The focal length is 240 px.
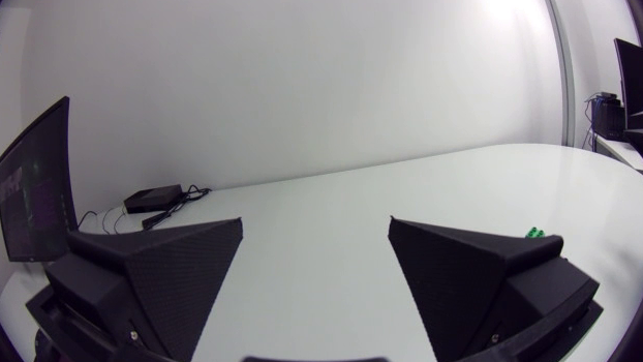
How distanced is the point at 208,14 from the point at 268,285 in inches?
32.86

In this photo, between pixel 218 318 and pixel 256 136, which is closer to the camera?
pixel 218 318

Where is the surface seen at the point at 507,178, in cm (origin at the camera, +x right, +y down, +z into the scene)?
(51.0, 0.5, 49.7)

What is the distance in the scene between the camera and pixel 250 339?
233 millimetres

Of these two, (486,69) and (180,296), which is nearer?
(180,296)

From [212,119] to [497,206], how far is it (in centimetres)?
86.5

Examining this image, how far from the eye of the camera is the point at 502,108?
2.473 feet

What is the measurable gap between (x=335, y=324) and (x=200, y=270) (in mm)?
237

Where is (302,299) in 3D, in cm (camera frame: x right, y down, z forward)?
(-2.5, 16.5, 29.8)

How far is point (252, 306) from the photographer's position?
29.0cm

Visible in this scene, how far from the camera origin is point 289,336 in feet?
0.778

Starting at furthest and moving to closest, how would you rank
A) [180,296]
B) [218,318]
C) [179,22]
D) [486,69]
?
[486,69] > [179,22] > [218,318] > [180,296]

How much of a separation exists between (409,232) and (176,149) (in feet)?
2.927

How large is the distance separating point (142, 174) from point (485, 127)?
144.6 cm

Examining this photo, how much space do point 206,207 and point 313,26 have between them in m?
0.672

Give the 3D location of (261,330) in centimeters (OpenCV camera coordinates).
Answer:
(-7.4, 19.1, 24.8)

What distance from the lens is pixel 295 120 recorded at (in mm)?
746

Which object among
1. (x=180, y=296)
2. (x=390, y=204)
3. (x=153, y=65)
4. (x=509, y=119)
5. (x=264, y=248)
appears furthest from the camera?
(x=509, y=119)

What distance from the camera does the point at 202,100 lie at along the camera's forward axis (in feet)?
2.304

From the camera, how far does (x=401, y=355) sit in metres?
0.187

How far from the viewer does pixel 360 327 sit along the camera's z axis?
238mm

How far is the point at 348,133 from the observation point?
0.770m

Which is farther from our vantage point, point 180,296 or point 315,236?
point 315,236
